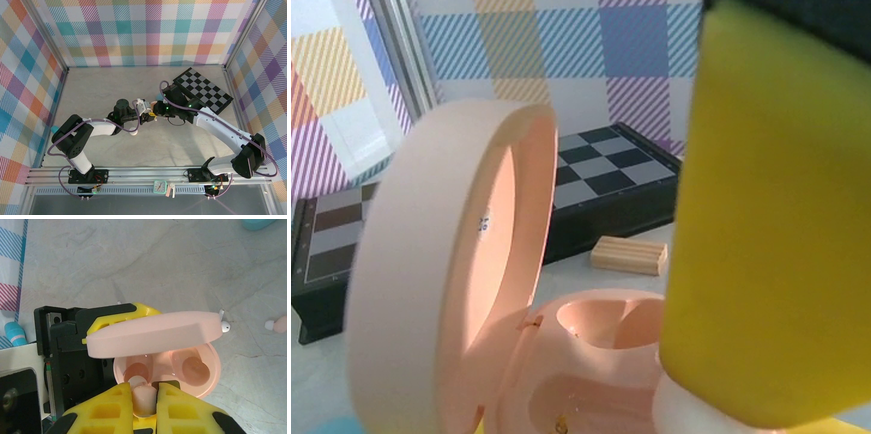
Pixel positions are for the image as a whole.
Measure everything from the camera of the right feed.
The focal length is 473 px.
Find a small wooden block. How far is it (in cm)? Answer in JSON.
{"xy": [630, 254], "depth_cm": 39.4}
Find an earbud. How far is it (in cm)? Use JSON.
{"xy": [700, 428], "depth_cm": 5.2}
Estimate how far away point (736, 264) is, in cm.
3.6
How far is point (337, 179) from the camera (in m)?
0.599
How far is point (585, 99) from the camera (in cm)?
66.9
